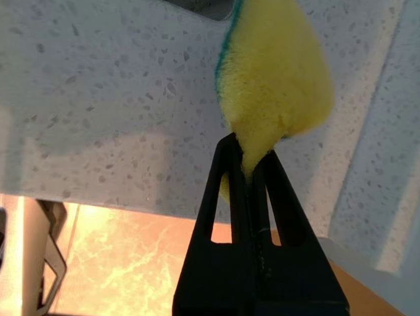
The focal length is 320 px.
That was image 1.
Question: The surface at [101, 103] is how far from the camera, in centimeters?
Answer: It's 14.3 centimetres away.

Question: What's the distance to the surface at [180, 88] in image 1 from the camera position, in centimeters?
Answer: Close to 15.4 centimetres.

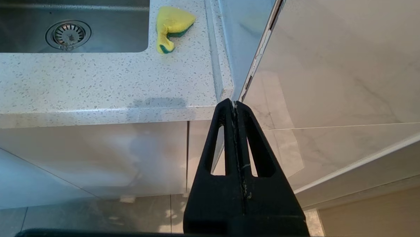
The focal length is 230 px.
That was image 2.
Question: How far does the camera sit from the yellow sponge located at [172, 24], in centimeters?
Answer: Approximately 33.7 centimetres.

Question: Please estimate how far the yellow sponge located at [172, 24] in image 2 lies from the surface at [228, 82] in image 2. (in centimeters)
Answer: Roughly 14.0 centimetres in a straight line.

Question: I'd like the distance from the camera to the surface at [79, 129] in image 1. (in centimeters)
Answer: Roughly 14.1 centimetres.

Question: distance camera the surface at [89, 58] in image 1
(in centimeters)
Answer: Around 13.8 centimetres.

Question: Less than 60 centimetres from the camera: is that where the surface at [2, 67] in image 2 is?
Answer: yes

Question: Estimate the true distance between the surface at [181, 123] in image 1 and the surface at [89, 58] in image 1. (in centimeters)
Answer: Approximately 4.9 centimetres.

